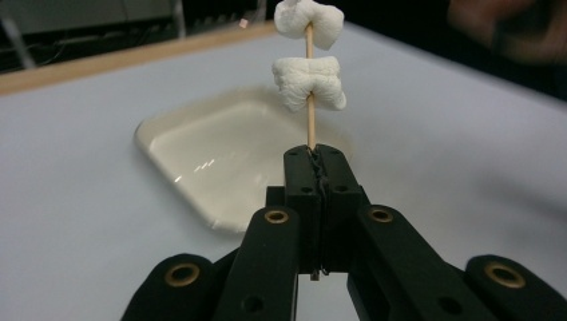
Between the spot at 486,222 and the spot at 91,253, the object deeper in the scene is the spot at 486,222.
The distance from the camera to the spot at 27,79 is 354 millimeters.
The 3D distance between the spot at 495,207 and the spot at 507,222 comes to 15 millimeters.
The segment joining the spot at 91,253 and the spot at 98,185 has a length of 61 millimeters.
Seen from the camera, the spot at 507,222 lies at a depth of 236 millimeters.
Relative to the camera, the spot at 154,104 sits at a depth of 310 millimeters.
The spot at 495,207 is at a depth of 247 millimeters.
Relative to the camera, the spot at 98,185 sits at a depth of 222 millimeters.
